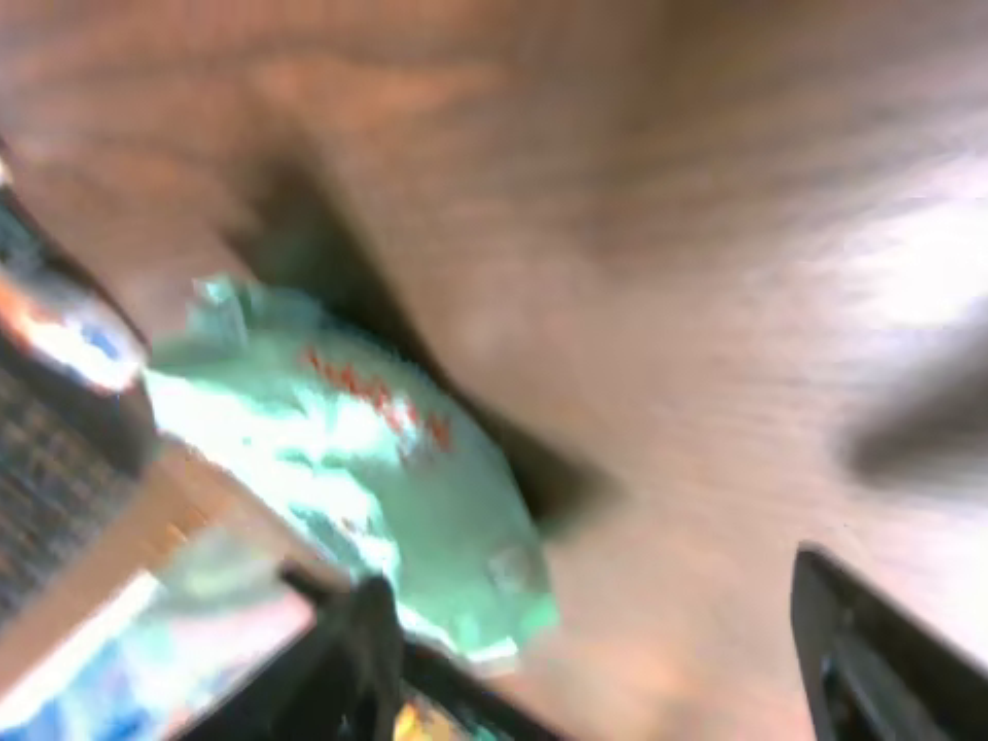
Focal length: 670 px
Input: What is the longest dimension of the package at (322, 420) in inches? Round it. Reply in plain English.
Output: Tip to tip, the package at (322, 420) measures about 4 inches.
